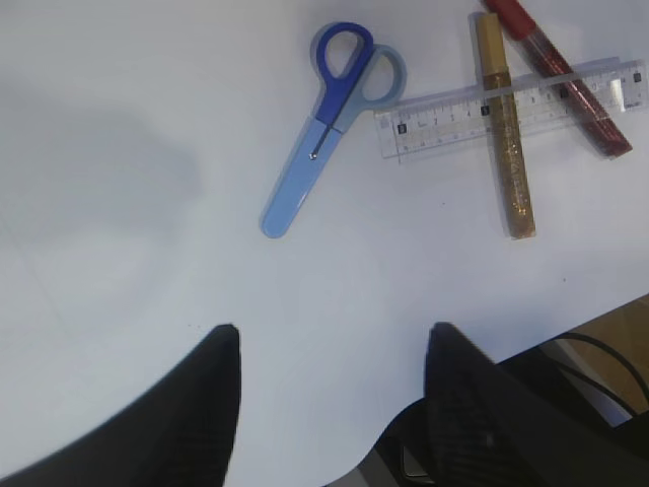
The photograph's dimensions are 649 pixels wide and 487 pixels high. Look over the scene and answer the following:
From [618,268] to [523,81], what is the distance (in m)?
0.139

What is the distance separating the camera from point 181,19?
0.835 ft

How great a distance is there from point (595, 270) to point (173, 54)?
287 mm

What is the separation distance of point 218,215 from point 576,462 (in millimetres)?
227

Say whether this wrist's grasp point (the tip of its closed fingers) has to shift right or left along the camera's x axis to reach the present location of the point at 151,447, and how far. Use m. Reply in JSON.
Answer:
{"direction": "left", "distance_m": 0.026}

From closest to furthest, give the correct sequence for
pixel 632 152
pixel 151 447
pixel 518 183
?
pixel 151 447 < pixel 518 183 < pixel 632 152

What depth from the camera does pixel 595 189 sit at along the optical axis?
319 mm

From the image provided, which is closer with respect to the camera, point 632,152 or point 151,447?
point 151,447

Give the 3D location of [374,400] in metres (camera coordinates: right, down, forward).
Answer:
(0.030, 0.105, 0.305)

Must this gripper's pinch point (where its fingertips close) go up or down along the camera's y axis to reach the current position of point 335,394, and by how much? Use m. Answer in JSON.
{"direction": "down", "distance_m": 0.068}

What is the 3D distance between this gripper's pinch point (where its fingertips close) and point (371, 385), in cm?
19.5

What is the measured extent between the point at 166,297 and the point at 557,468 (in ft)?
0.777

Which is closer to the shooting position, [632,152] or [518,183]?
[518,183]

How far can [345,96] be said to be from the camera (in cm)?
27.0

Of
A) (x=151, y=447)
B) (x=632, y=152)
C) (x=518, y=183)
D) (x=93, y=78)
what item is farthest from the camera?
(x=632, y=152)

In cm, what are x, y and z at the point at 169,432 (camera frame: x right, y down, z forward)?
(-2.3, 3.0, 7.4)

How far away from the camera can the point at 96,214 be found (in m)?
0.259

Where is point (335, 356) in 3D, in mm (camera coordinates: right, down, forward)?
(6, 77, 296)

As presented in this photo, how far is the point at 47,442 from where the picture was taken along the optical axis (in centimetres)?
26.9

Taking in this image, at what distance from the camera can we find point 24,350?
0.854 feet

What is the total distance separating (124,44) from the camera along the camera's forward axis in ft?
0.823

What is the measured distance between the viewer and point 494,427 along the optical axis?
7.8 centimetres

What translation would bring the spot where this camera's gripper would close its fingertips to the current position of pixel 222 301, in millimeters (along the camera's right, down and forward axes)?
(-59, 10, 157)

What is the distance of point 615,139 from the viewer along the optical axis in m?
0.313

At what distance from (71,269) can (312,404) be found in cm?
15.4

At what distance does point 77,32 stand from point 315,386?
22.7 centimetres
